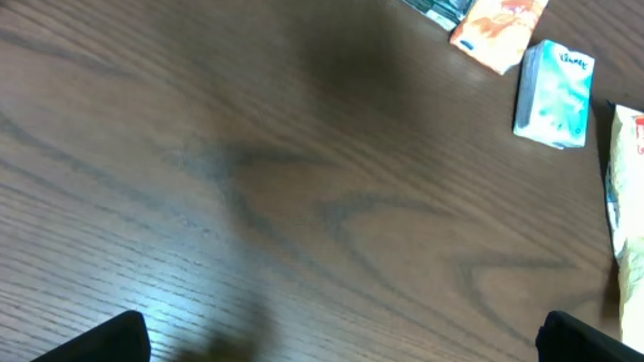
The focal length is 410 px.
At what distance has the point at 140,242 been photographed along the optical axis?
0.257m

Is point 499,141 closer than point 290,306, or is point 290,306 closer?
point 290,306

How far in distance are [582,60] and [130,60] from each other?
33.0 centimetres

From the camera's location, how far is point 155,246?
0.258m

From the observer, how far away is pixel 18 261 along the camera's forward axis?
0.242 m

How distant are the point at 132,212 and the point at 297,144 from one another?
0.114 metres

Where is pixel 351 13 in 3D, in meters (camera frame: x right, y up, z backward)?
(0.022, 0.124, -0.302)

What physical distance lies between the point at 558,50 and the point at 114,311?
1.197 feet

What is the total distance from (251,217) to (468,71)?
0.203m

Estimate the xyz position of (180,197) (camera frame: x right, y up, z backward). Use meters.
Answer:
(-0.091, -0.011, -0.264)

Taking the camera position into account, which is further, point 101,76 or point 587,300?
point 587,300

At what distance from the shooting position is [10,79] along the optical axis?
25.0 cm

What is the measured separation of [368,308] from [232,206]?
119 millimetres

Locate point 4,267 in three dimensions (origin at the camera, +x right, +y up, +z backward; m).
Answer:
(-0.185, -0.051, -0.240)

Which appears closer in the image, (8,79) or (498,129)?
(8,79)

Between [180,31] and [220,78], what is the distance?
0.039 metres

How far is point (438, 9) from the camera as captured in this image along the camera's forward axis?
300 mm

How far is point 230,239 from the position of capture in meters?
0.269

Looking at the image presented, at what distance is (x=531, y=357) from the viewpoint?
0.309 metres

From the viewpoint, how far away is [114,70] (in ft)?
0.864

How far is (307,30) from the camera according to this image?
0.293 metres
